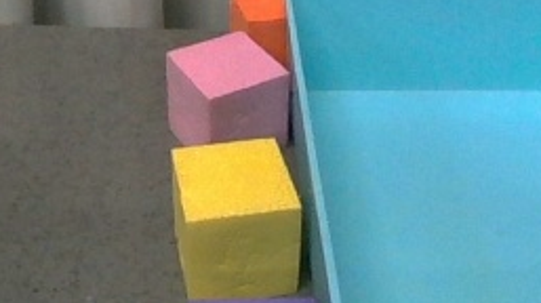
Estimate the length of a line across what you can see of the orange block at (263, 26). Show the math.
True span ≈ 4.1 cm
Opposite edges: (232, 29), (287, 25)
Span in the image = √((287 - 232)² + (29 - 25)²) = 55 px
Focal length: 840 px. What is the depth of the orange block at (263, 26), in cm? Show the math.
Depth = focal length × true span / span in the image = 840 × 4.1 / 55 = 62.6 cm
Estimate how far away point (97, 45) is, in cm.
69.0
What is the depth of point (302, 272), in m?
0.46
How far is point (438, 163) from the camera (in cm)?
55.1
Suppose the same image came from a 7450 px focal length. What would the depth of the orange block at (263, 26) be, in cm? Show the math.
Depth = focal length × true span / span in the image = 7450 × 4.1 / 55 = 555.4 cm
